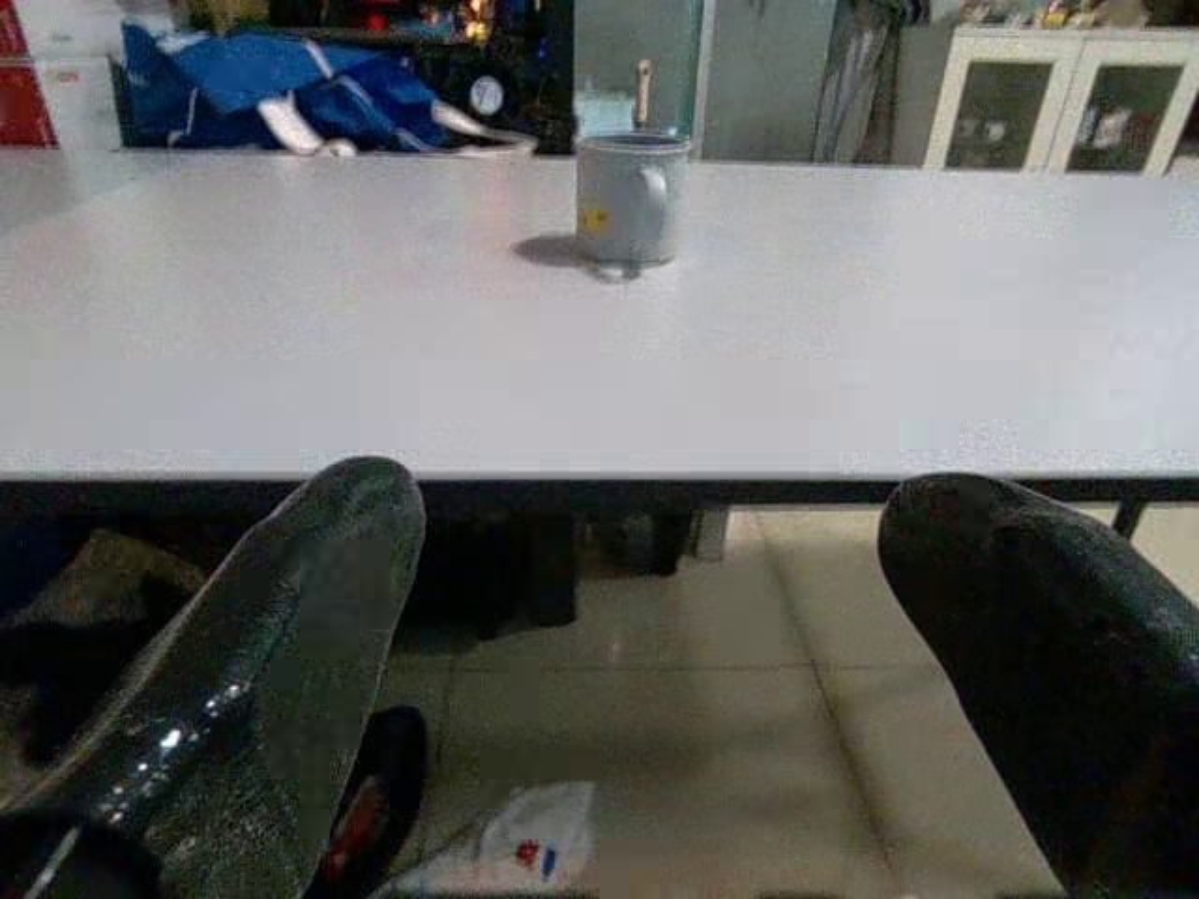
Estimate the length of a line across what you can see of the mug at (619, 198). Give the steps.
Actual size ≈ 7.2 cm
Opposite edges: (577, 198), (682, 198)
Apparent size = 682 - 577 = 105 px
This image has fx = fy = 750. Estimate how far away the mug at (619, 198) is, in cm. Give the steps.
Depth = focal length * actual size / apparent size = 750 * 7.2 / 105 = 51.4 cm
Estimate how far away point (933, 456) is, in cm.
31.2
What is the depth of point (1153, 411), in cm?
35.5
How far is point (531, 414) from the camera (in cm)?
33.1
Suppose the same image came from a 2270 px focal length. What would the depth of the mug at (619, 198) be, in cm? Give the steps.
Depth = focal length * actual size / apparent size = 2270 * 7.2 / 105 = 155.7 cm
